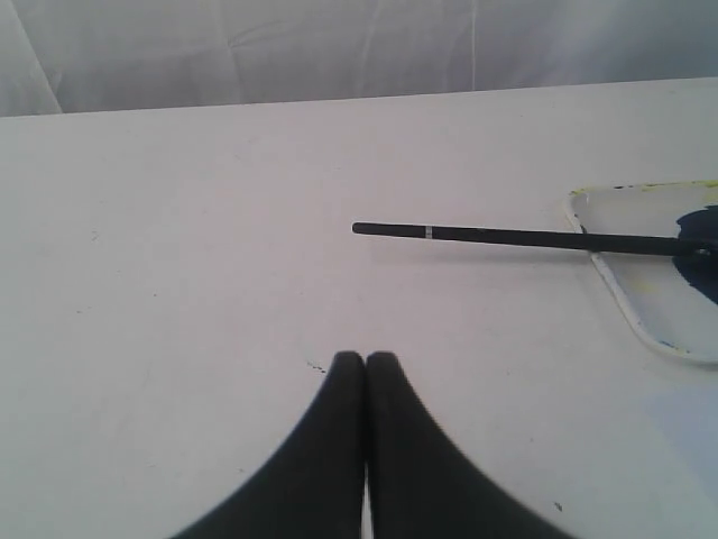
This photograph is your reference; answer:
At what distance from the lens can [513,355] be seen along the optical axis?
1.091 feet

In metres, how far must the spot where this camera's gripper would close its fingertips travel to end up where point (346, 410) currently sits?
0.030

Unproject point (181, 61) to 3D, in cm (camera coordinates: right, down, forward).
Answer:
(-23.9, -24.8, 75.4)

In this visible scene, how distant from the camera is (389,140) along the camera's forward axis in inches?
24.06

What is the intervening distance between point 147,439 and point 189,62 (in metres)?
0.584

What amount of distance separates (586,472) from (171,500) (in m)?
0.201

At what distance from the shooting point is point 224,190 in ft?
1.778

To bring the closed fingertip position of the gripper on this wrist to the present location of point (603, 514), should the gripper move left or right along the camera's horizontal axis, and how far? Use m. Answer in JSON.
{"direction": "right", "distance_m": 0.108}

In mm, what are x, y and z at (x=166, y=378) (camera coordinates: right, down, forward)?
(-116, 82, 339)

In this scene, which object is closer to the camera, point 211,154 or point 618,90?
point 211,154

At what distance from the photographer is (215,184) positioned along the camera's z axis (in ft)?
1.814

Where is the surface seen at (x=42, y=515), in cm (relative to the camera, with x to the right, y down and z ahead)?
(-15.3, 13.2, 27.0)

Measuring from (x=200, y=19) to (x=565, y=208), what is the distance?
53.2 cm

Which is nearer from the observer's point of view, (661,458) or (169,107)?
(661,458)

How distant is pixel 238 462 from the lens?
28.7 centimetres

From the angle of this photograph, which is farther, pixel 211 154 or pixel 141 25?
pixel 141 25

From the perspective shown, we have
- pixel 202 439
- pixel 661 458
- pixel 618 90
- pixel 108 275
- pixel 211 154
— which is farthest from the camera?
pixel 618 90

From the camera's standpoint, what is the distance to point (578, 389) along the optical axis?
1.012 feet

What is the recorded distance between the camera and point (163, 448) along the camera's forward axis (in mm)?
298

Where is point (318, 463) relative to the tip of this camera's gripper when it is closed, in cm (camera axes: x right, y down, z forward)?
(-0.7, -0.2, -4.4)

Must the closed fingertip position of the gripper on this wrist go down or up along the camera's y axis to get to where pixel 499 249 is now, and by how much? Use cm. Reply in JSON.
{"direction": "up", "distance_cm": 2.8}

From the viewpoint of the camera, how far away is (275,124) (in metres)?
0.683

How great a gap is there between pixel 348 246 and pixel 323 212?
0.197 ft

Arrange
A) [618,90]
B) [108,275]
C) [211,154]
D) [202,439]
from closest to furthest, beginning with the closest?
[202,439] → [108,275] → [211,154] → [618,90]

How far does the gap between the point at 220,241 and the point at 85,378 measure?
15.5 cm

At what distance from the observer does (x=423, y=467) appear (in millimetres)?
74

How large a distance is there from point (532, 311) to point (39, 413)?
12.05 inches
